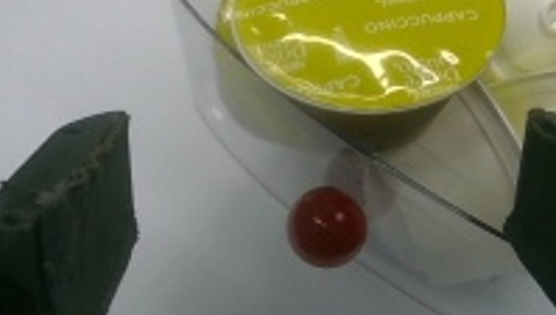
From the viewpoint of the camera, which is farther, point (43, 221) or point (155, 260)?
point (155, 260)

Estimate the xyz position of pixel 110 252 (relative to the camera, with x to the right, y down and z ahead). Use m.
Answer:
(-0.023, 0.013, 0.085)

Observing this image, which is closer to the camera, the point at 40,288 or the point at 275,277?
the point at 40,288

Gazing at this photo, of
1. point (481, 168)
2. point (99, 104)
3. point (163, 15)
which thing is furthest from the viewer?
point (163, 15)

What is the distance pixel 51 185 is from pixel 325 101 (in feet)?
0.169

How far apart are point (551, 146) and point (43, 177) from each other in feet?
0.226

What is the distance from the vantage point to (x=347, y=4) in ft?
0.386

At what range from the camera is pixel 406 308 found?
0.251m

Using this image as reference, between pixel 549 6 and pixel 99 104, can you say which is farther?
pixel 99 104

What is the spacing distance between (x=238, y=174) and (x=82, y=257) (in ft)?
0.657

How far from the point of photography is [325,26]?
0.379 feet

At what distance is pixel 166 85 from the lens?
300 mm

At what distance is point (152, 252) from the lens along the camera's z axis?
249mm

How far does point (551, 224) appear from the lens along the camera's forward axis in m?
0.087

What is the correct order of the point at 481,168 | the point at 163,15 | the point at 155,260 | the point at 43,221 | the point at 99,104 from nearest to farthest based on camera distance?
the point at 43,221 < the point at 481,168 < the point at 155,260 < the point at 99,104 < the point at 163,15

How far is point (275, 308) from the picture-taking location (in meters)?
0.243

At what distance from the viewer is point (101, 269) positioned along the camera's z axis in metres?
0.082

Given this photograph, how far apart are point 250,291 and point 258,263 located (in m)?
0.012

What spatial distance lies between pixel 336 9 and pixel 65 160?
2.44 inches

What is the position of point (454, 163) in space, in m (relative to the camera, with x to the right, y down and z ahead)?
(0.037, 0.001, 0.129)

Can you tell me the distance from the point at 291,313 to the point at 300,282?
13 mm

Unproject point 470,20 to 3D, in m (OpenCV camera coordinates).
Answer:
(0.037, -0.026, 0.115)

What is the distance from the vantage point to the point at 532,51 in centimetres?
14.5
